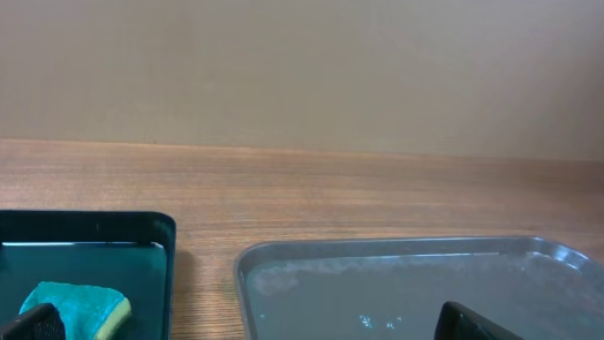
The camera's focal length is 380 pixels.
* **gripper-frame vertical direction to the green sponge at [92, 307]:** Down.
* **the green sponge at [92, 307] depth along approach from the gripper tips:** 134 millimeters.
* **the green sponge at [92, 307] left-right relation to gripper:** Left.
